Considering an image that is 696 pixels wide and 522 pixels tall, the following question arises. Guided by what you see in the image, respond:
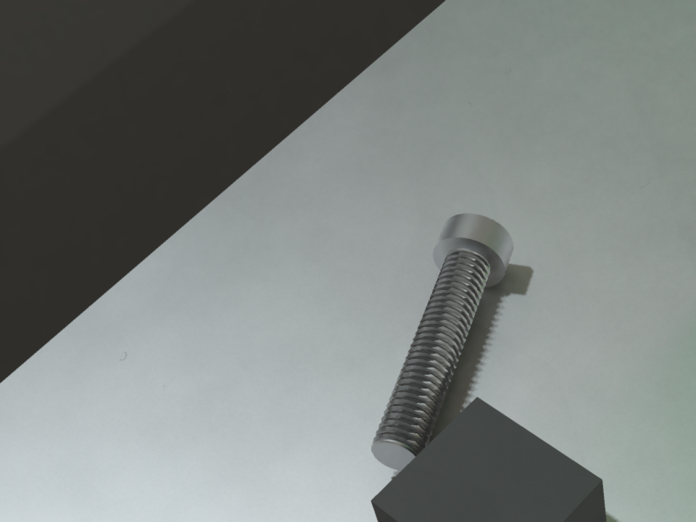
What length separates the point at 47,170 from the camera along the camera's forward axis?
76.1 centimetres

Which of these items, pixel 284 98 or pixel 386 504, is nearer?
pixel 386 504

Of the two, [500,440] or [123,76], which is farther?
[123,76]

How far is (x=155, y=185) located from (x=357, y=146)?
0.358 meters

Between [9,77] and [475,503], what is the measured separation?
45.5cm

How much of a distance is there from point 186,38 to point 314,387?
426mm

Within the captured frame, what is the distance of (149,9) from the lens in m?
0.767

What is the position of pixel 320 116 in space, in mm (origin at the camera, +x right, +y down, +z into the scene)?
(-11, -57, 513)

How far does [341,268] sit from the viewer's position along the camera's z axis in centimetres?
45.6

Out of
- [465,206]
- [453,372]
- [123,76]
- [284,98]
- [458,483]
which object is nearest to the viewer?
[458,483]

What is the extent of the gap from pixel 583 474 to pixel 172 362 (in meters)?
0.154

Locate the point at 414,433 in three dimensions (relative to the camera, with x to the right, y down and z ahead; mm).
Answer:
(20, 51, 381)

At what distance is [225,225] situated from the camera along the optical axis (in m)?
0.482

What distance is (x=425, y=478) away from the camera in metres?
0.362

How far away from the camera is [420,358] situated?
39.7cm

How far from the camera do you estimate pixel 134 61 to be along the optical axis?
776mm

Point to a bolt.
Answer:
[441,333]

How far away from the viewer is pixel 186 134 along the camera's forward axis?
0.833 m
